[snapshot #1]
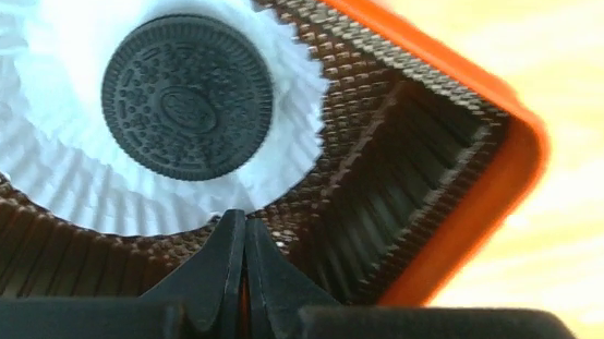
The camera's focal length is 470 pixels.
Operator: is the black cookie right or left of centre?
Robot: Left.
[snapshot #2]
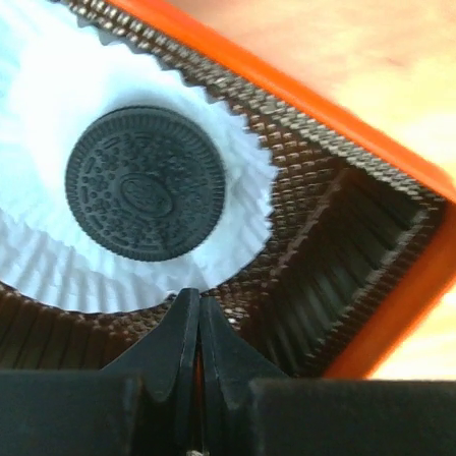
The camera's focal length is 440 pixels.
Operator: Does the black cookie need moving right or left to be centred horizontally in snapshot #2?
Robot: Right.
